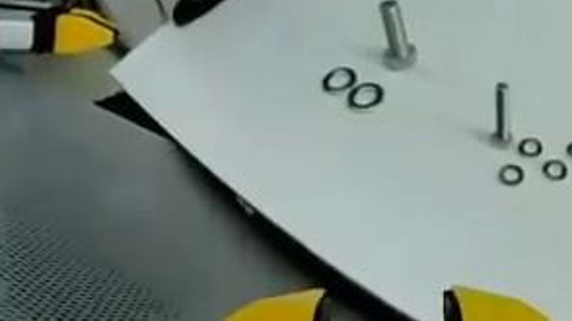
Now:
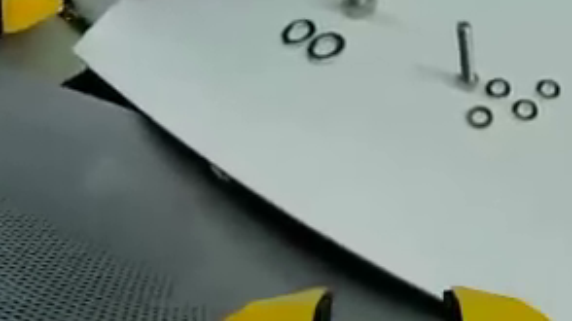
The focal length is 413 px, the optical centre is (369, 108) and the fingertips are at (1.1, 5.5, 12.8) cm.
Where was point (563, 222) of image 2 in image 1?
out of view
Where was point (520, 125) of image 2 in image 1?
[550, 184]
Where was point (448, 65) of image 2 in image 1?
[483, 122]
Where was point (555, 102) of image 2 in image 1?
out of view
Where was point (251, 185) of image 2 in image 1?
[278, 222]
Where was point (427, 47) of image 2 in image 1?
[463, 104]
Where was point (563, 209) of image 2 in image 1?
out of view
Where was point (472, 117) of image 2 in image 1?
[503, 174]
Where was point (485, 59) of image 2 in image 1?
[519, 119]
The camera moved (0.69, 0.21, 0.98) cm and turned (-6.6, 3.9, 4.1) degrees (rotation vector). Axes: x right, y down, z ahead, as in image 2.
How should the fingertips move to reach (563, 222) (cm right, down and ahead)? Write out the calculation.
Same point in image 1: out of view, so can't triangulate
Depth by eye ≈ 23.1 cm
Right of the camera ≈ 12.1 cm
Down from the camera ≈ 7.1 cm
From the fingertips = (right, down, depth) - fingertips = (12.1, 7.1, 23.1) - (1.1, 5.5, 12.8) = (11.0, 1.6, 10.3) cm
Between the fingers? no
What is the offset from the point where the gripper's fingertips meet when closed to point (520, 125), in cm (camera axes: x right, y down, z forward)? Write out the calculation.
Same point in image 1: (550, 184)
Lens distortion: too large to triangulate
Depth by eye ≈ 27.8 cm
Right of the camera ≈ 10.6 cm
Down from the camera ≈ 1.2 cm
From the fingertips = (right, down, depth) - fingertips = (10.6, 1.2, 27.8) - (1.1, 5.5, 12.8) = (9.5, -4.3, 15.0) cm
Between the fingers? no
